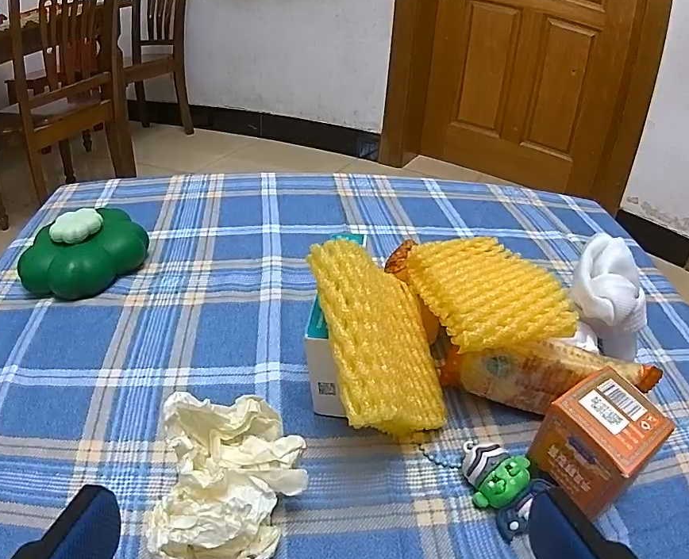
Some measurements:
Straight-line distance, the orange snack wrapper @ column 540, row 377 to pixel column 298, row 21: 199.9 cm.
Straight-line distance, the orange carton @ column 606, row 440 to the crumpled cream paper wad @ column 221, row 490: 14.5 cm.
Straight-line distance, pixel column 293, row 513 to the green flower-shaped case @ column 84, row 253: 21.3 cm.
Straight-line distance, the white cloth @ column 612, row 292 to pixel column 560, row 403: 8.2 cm.
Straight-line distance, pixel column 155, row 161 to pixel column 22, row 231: 175.0 cm.
